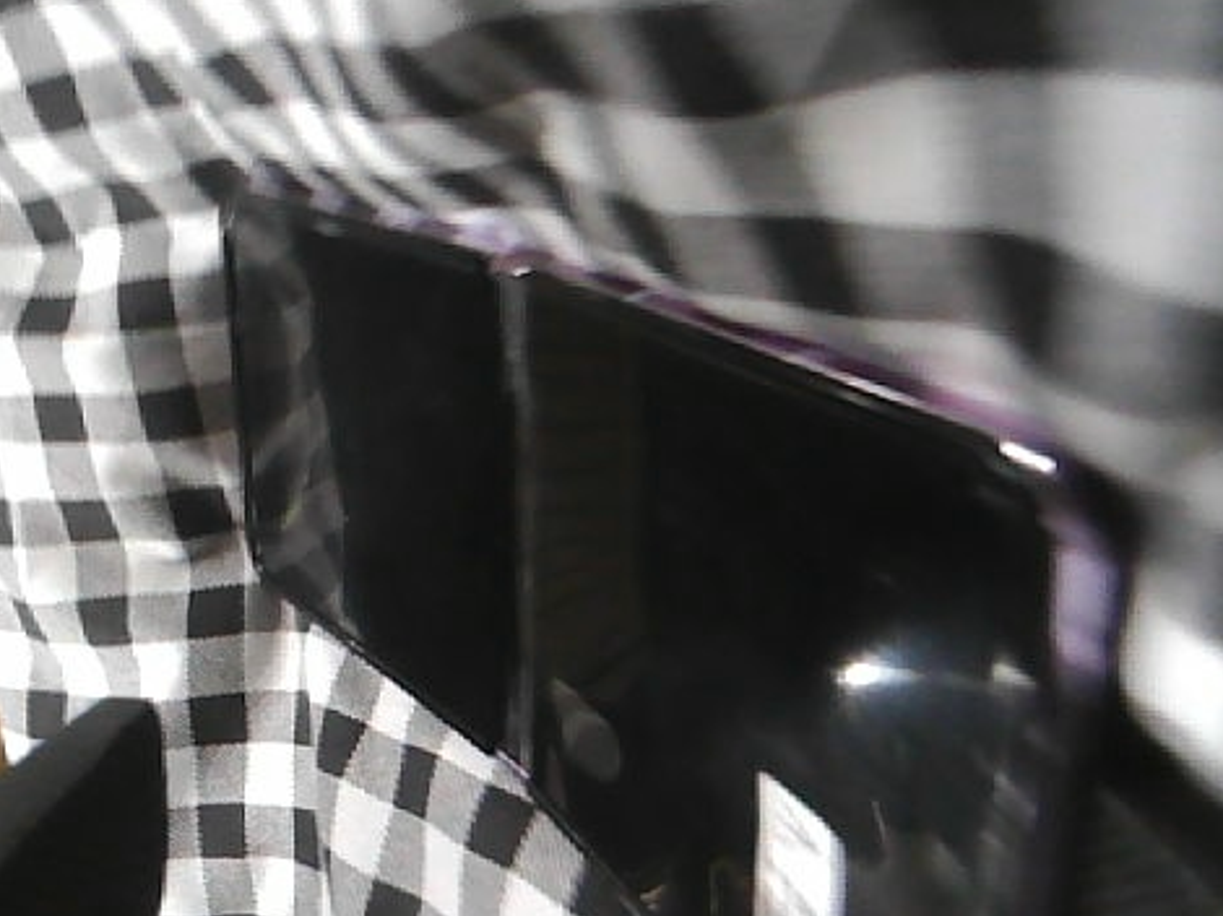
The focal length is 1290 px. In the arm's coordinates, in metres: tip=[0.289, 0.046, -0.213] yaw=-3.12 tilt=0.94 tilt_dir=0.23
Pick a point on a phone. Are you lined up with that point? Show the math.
Phone: at (787, 641)
Where the gripper would land if it went straight down: (734, 709)
Gap right in the picture ≈ 0.005 m
Gap up in the picture ≈ 0.012 m
Picture right, in the arm's axes = (cos(yaw), sin(yaw)) = (cos(-3.12), sin(-3.12)) = (-1.000, -0.022)
Picture up, in the arm's axes = (-sin(yaw), cos(yaw)) = (0.022, -1.000)
Move = gap right × picture right + gap up × picture up = 0.005 × (-1.000, -0.022) + 0.012 × (0.022, -1.000) = (-0.005, -0.012) m
Goal = tip + move = (0.289, 0.046) + (-0.005, -0.012) = (0.284, 0.034) m
Distance to move = √((-0.005)² + (-0.012)²) = 0.013 m
Lined up (within 0.02 m)? 0.013 < 0.02, so yes
